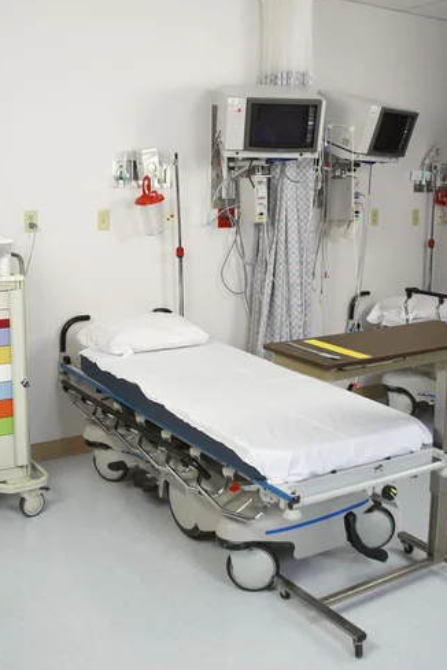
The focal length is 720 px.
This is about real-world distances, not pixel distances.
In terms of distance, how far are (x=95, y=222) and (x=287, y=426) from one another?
2004mm

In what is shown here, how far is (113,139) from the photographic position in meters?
4.34

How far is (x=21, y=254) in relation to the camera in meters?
4.14

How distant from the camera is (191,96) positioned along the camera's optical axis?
4566 mm

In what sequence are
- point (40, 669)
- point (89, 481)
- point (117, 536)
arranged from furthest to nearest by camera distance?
1. point (89, 481)
2. point (117, 536)
3. point (40, 669)

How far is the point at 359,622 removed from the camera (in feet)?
9.40

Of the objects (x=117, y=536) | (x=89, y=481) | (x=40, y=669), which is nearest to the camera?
(x=40, y=669)

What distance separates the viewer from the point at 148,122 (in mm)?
4437

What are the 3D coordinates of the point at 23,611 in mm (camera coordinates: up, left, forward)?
(-1095, 790, 2925)

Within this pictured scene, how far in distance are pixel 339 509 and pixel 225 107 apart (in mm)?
2440

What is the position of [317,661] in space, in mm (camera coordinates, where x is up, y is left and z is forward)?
(-1165, -336, 2633)

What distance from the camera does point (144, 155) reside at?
4349 mm

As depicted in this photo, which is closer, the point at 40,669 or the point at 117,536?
the point at 40,669

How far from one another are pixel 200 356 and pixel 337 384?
159 cm

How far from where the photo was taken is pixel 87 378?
404cm

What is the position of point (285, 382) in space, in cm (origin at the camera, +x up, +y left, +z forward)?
(-24, -31, 362)

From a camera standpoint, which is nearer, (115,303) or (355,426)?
(355,426)

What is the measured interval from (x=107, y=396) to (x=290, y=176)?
181cm

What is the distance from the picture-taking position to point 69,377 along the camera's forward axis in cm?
427

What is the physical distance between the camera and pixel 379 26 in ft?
17.3

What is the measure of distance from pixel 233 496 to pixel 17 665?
1.03 meters

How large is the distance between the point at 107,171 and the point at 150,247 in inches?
21.3

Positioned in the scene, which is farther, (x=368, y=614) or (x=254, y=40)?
(x=254, y=40)
